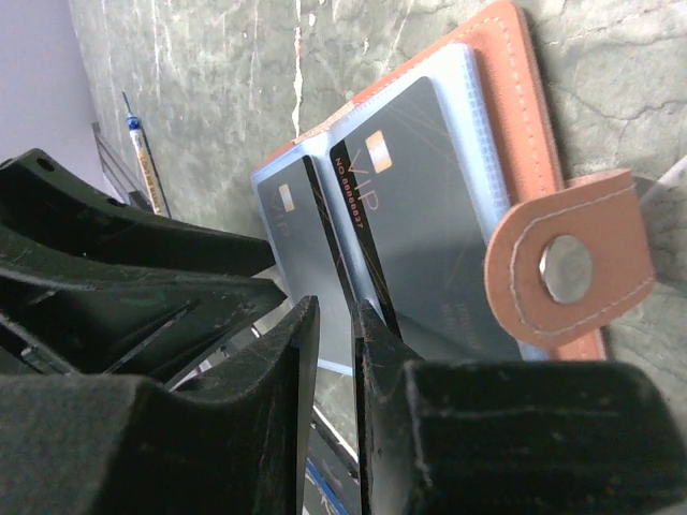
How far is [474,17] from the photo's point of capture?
0.303 feet

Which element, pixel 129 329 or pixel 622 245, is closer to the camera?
pixel 622 245

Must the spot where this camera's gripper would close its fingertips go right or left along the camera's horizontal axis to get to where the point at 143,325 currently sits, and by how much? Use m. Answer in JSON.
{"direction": "left", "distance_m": 0.077}

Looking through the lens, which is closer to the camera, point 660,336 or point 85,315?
point 660,336

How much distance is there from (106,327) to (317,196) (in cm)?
9.4

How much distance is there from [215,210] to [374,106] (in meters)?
0.197

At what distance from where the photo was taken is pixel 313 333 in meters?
0.128

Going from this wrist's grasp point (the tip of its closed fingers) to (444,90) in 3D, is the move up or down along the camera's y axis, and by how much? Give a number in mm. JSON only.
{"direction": "up", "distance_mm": 55}

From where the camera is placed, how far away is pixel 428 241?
0.116 meters

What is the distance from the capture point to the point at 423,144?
107mm

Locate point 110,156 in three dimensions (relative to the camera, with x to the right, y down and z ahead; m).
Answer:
(-0.327, -0.133, 0.566)

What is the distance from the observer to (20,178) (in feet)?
0.592

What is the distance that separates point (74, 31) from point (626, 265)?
0.650 m

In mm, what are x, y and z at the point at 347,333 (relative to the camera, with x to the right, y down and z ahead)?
(-2, 31, 166)

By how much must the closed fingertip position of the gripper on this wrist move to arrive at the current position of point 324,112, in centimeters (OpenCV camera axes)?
(-0.7, -7.0, 0.7)

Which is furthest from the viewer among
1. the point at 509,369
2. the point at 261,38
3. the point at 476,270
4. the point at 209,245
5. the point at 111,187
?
the point at 111,187

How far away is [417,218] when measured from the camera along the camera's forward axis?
117 mm

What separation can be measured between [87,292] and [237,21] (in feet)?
0.433

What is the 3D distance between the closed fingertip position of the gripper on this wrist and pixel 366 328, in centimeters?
3.9

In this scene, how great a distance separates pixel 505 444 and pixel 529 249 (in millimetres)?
52

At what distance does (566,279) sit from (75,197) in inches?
7.86

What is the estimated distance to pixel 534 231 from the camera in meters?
0.075

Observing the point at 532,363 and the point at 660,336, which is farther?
the point at 660,336

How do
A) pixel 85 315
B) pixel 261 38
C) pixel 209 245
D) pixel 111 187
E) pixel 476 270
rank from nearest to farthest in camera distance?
1. pixel 476 270
2. pixel 85 315
3. pixel 261 38
4. pixel 209 245
5. pixel 111 187

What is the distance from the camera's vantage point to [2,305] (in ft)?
0.476

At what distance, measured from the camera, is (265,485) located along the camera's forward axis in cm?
6.6

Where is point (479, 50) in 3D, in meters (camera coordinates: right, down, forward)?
(0.028, -0.045, 0.093)
